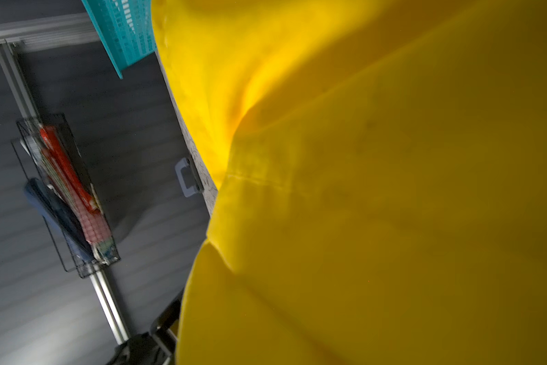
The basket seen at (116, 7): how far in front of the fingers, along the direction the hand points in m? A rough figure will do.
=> 0.30 metres
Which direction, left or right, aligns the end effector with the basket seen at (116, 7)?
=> left
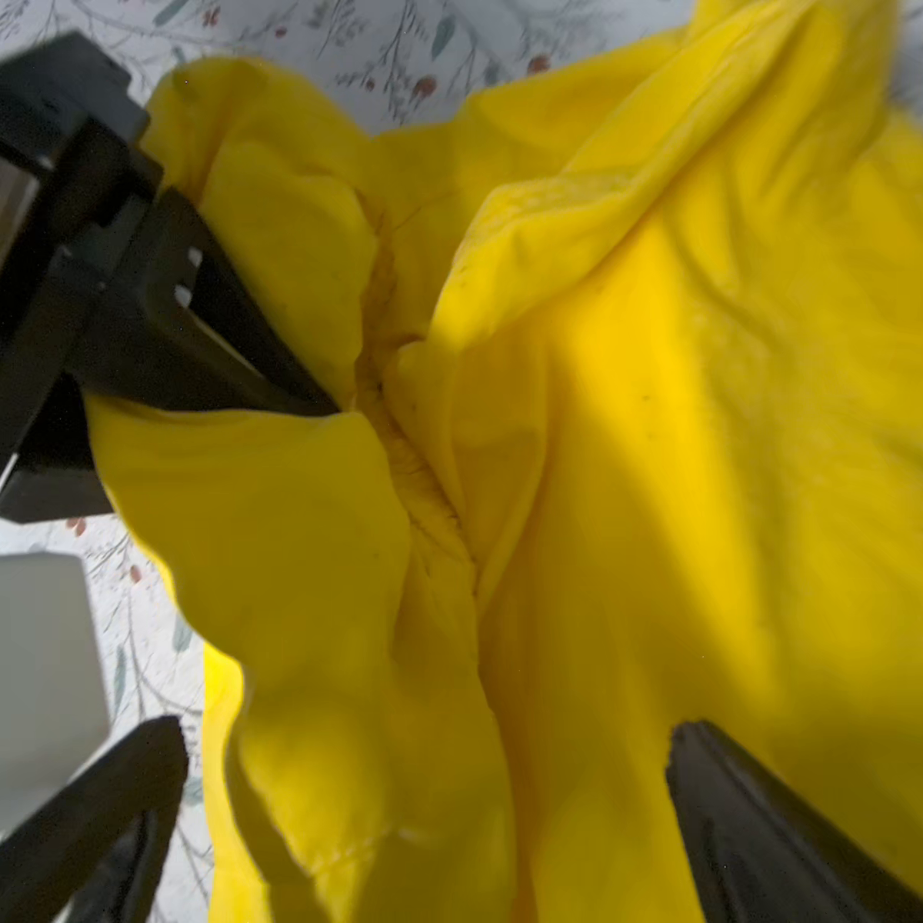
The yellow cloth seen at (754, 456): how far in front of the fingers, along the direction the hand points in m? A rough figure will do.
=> 0.06 metres
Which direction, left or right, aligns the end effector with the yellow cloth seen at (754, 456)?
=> right
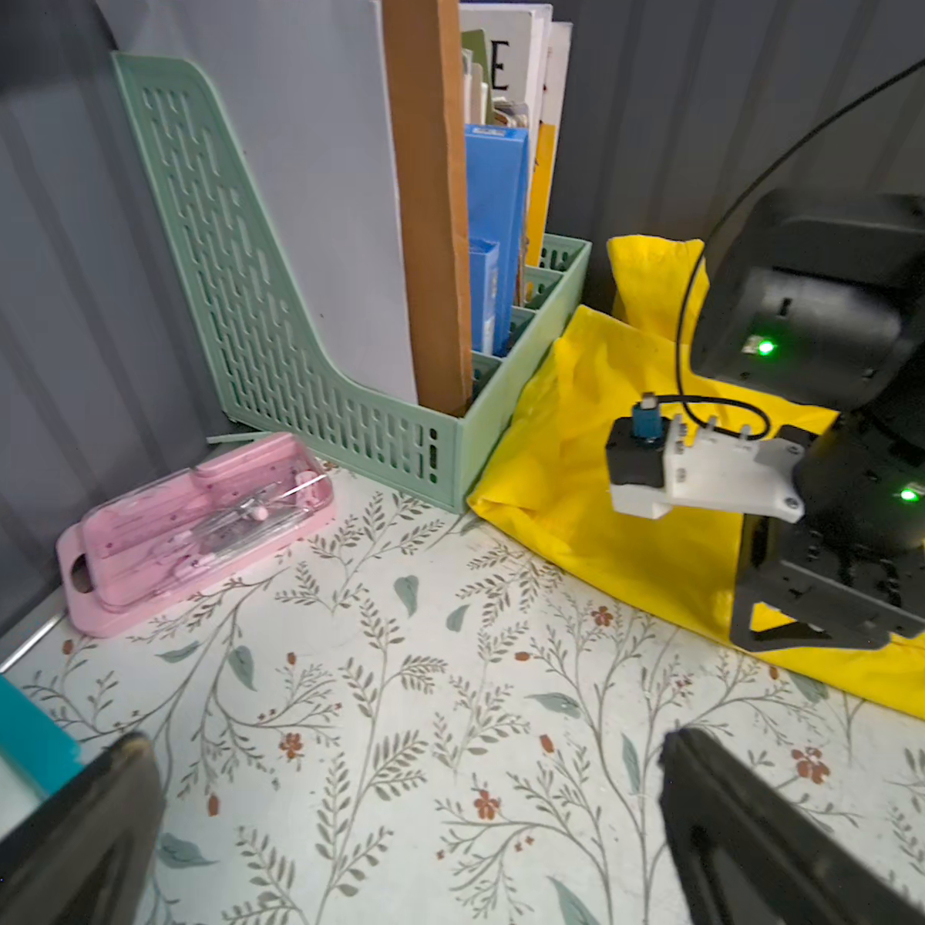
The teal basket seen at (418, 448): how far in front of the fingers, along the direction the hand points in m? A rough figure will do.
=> 0.29 metres
